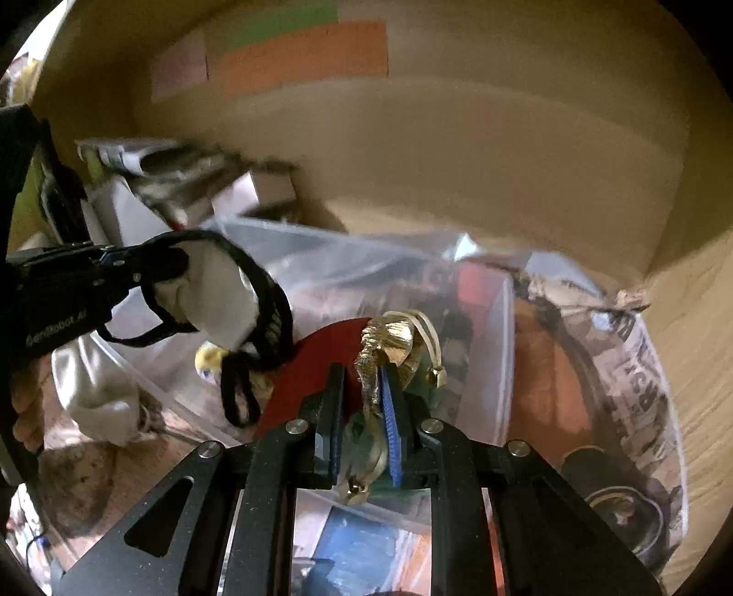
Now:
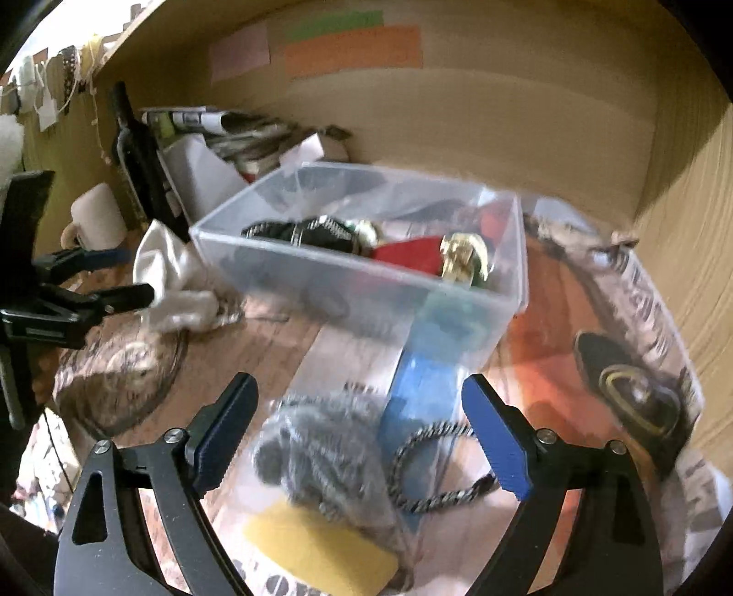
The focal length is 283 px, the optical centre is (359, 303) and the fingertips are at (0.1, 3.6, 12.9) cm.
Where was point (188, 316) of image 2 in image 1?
[108, 429]
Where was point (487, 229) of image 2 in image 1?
[468, 289]
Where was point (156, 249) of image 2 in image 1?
[70, 348]
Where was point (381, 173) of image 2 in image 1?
[324, 233]
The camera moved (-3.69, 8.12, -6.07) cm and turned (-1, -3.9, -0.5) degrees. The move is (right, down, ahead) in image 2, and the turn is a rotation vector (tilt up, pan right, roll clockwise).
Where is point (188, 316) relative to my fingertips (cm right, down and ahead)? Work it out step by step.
Match in image 1: (108, 429)
Lens distortion: too large to triangulate
Depth by eye ≈ 20.8 cm
Right of the camera ≈ -14.5 cm
Down from the camera ≈ 1.1 cm
Offset = (right, down, depth) - fingertips = (-14.5, 1.1, 20.8) - (0.1, 3.6, 12.9) = (-14.6, -2.5, 7.9) cm
Would closing now pinch that exact spot? no
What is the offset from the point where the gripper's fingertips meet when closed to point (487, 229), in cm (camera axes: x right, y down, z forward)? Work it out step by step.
Match in image 1: (468, 289)
Lens distortion: too large to triangulate
Depth by eye ≈ 27.7 cm
Right of the camera ≈ 13.9 cm
Down from the camera ≈ -8.1 cm
Offset = (right, down, depth) - fingertips = (13.9, -8.1, 27.7) - (0.1, 3.6, 12.9) = (13.8, -11.7, 14.8) cm
Would closing now pinch that exact spot? no
